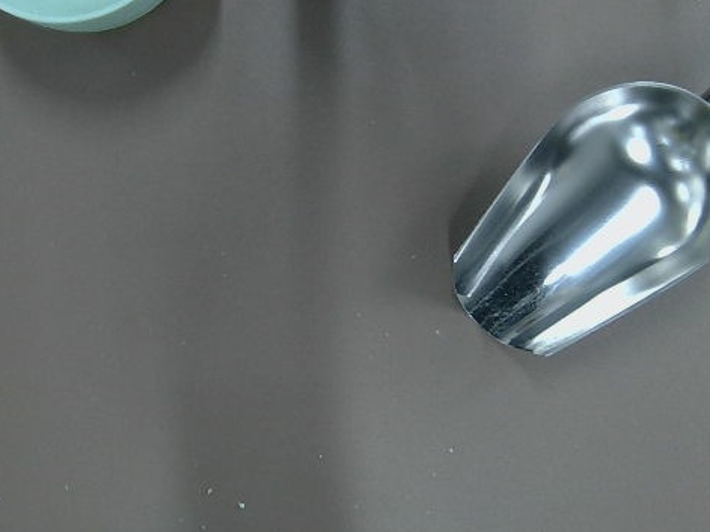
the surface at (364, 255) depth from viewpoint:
37.9 centimetres
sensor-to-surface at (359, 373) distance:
37.6 centimetres
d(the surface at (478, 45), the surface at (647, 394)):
20.4 centimetres
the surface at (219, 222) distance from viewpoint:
38.5 centimetres
